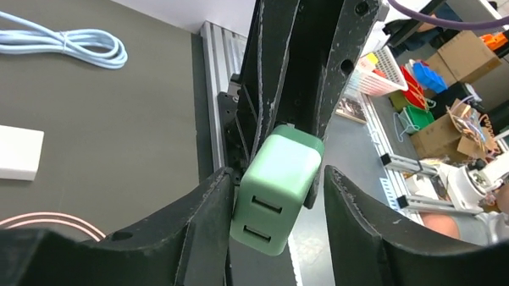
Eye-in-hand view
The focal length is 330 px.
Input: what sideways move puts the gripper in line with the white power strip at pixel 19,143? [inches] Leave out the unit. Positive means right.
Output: -11.3
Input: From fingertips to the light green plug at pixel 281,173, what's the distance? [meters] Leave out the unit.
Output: 0.019
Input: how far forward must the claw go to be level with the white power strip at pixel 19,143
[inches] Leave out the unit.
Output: 5.5
